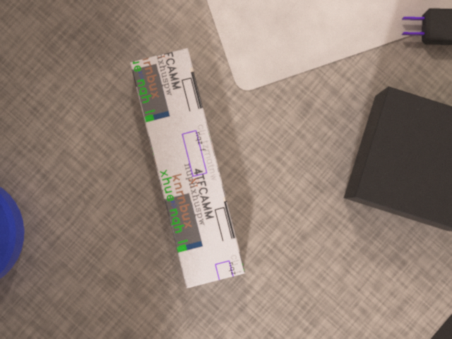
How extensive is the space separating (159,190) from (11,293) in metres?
0.148

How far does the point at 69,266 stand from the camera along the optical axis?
66.1 centimetres

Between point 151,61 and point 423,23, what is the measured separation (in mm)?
227

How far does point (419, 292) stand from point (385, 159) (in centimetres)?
12.5

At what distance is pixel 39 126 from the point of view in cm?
66.6

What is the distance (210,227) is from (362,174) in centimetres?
12.4

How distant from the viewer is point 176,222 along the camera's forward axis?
24.58 inches

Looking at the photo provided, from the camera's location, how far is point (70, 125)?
666mm

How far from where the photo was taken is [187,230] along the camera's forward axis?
0.624 meters

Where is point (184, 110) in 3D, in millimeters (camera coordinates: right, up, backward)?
(-32, 46, -628)

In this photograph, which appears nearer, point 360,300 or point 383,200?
point 383,200

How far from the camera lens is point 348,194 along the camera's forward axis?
0.643m

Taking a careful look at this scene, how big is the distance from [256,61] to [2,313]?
29.6 centimetres

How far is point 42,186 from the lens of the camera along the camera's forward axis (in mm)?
664

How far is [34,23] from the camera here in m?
0.670

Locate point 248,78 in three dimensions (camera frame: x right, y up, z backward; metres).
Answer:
(0.019, 0.076, -0.667)

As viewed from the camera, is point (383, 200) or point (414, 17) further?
point (414, 17)

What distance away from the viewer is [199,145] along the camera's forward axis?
2.057ft

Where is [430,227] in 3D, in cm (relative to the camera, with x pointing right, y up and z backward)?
(17.0, -4.8, -66.5)

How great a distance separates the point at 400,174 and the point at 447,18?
0.140m

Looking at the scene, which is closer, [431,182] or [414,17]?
[431,182]
